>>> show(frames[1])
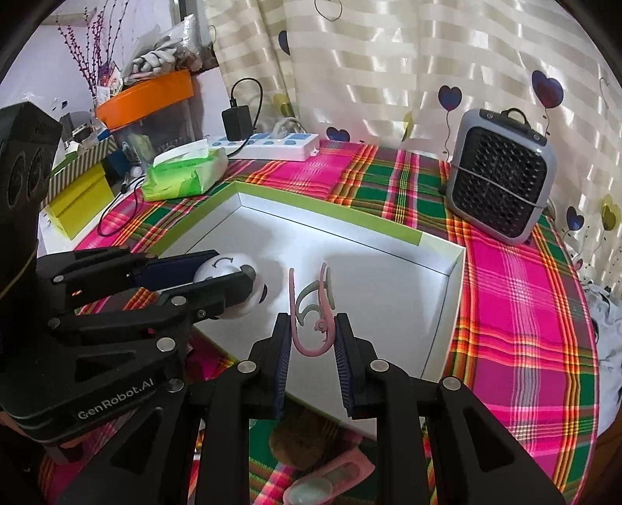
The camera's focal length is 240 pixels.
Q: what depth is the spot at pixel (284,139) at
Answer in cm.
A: Approximately 37.5 cm.
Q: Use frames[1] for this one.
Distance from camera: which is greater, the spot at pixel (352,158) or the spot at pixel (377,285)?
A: The spot at pixel (352,158).
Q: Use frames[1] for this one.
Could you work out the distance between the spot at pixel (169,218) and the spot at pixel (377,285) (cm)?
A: Approximately 27.1 cm.
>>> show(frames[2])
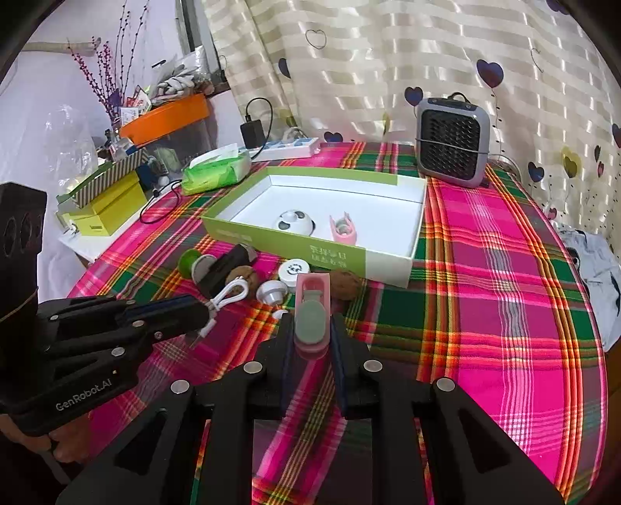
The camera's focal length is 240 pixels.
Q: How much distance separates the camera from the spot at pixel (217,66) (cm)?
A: Approximately 53.2 cm.
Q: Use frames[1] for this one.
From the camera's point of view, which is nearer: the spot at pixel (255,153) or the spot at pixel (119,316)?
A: The spot at pixel (119,316).
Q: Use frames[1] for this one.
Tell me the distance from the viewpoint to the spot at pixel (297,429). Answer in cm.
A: Approximately 10.4 cm.
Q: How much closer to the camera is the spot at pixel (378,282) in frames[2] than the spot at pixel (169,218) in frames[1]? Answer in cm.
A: 7.9 cm.
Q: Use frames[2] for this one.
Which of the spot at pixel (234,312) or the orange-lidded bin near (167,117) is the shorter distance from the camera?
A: The spot at pixel (234,312).
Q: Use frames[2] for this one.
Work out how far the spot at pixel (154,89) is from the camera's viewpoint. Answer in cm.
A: Approximately 38.1 cm.
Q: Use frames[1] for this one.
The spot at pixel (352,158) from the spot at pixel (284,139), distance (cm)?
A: Approximately 12.1 cm.
